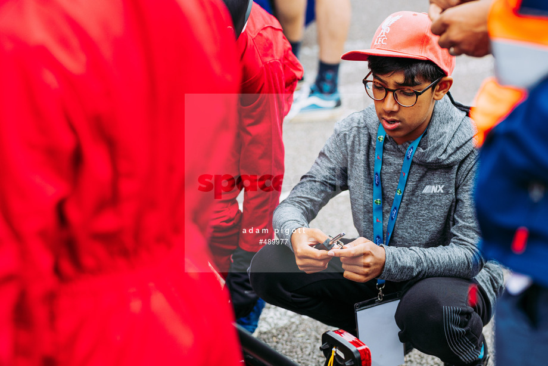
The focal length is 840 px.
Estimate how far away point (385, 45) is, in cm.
191.6
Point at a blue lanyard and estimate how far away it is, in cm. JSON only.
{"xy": [379, 189], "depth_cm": 197.1}
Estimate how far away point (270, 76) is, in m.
2.064
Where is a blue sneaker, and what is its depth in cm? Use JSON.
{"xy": [315, 105], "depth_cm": 300.2}
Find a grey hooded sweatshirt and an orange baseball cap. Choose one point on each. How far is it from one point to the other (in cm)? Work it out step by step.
Grey hooded sweatshirt: pixel (422, 205), depth ~ 194.1 cm
Orange baseball cap: pixel (406, 41), depth ~ 189.6 cm
Gap in the image plane ~ 37.4 cm
Depth gap = 194.1 - 189.6 = 4.5 cm
Total distance = sqrt(gap in the image plane**2 + depth gap**2) = sqrt(37.4**2 + 4.5**2) = 37.7 cm
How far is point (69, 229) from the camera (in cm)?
130.5
